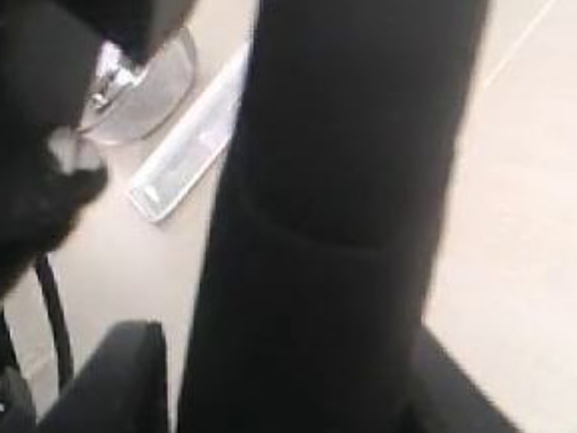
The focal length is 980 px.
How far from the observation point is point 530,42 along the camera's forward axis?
69.8 cm

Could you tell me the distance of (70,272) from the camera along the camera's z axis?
1.143 metres

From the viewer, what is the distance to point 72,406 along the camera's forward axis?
9.6 centimetres

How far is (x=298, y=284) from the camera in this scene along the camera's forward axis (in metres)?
0.086

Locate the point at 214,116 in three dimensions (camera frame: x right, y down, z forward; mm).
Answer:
(-83, -111, 1092)

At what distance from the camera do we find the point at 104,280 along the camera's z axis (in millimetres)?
1044

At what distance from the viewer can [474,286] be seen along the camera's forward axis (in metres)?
0.576

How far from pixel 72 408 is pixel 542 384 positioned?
42.5cm

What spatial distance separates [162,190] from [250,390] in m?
0.983

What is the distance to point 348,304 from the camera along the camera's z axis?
87 mm

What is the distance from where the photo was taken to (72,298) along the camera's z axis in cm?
108.3

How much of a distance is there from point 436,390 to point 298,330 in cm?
1.9

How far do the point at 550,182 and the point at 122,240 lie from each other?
598mm

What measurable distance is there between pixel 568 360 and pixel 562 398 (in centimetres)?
2.1

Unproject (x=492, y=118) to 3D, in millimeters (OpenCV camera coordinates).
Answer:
(139, -67, 673)

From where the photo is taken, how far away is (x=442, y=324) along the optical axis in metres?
0.577

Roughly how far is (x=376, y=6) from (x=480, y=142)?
1.984 ft

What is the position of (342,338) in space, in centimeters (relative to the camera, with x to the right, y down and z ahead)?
(0.5, 1.1, 8.8)
